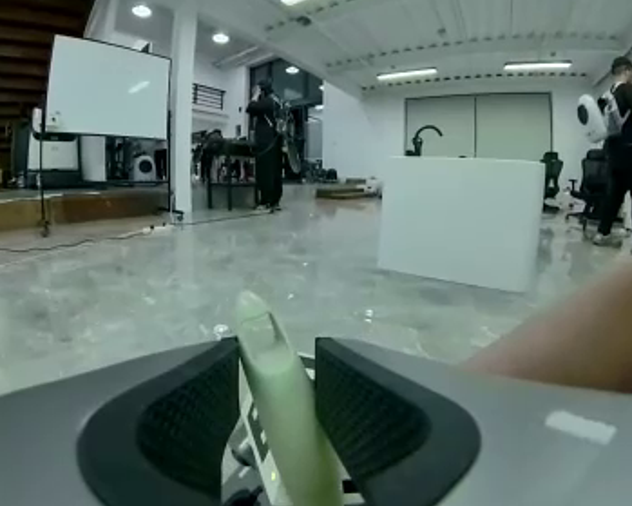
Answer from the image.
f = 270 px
What's the distance to the surface at <270, 40> from the camera position, in m? Number only. -> 3.40
What's the distance to the surface at <252, 2> from the camera position, in m? Number only. -> 2.61
What's the distance to the surface at <388, 95> from the camera position, in m? Number only. -> 5.61
What's the distance to the surface at <343, 193> from the camera position, in m? Number only. -> 5.63
What's the distance to the surface at <504, 37> from the camera position, in m? Number only. -> 3.12
What's the distance to the surface at <444, 28> from the camera position, in m? Number only. -> 3.15
Range to the surface at <364, 276>, in m? Number only. -> 1.29
In three-dimensional space, how far apart are the surface at <252, 2> and the surface at <270, 40>, in m? Number only. -> 0.79
